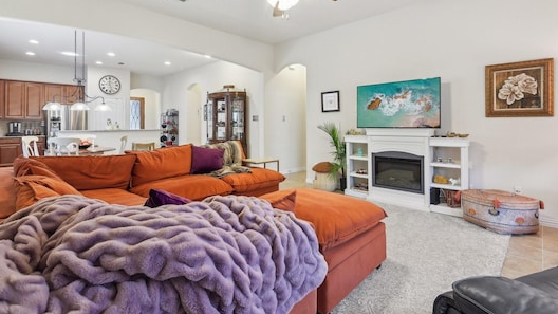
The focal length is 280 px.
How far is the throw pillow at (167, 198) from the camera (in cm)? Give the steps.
Endpoints: (149, 190), (190, 201)
Physical size ~ 18.9 cm
Apparent size = sqrt((190 - 149)**2 + (201 - 190)**2) = 42 px
Distance from the camera = focal length * physical size / apparent size = 280 * 18.9 / 42 = 126.0 cm
